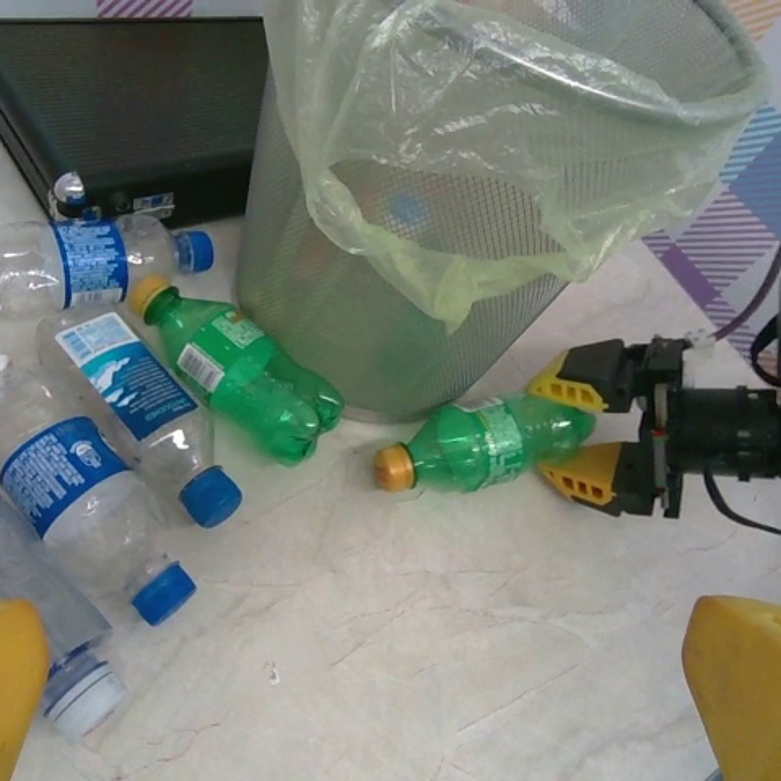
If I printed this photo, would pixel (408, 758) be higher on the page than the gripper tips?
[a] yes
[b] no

b

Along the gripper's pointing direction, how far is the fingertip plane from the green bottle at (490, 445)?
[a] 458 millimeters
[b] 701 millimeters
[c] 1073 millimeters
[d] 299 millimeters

d

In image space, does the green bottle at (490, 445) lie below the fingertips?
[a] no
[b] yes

a

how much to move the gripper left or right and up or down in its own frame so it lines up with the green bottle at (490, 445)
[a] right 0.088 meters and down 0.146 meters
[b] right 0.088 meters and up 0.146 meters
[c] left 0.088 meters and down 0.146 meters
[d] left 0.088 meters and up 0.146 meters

a

